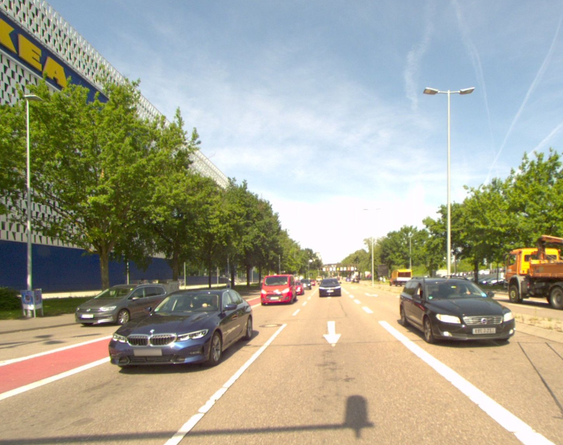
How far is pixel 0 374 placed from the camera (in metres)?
7.32

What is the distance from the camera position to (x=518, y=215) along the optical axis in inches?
1061

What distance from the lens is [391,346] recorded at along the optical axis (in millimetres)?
7932

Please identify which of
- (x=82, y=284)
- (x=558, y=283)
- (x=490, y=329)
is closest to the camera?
(x=490, y=329)

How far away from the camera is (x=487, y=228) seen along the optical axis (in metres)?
29.7

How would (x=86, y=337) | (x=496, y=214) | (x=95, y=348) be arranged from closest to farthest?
(x=95, y=348) < (x=86, y=337) < (x=496, y=214)

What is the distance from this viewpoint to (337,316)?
1473cm

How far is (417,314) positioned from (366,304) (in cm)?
1220

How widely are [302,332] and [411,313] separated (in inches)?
141

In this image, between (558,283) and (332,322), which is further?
(558,283)

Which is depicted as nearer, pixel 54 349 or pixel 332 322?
pixel 54 349

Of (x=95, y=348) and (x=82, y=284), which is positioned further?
(x=82, y=284)

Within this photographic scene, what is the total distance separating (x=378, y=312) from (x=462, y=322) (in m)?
8.87

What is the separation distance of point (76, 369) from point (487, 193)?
3497cm

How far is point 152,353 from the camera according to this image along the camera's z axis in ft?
19.5

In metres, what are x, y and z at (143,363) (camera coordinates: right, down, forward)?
(-2.23, 2.34, 5.83)

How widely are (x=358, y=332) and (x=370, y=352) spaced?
2.75 metres

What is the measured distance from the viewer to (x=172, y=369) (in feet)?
19.1

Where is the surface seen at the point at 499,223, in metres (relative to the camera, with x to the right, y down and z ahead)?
(19.25, 0.01, 29.28)

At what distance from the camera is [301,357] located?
7.43m

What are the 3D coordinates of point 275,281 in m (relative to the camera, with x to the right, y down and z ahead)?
(-0.22, 4.04, 23.85)

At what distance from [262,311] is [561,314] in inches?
547

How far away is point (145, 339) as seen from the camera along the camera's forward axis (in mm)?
6025
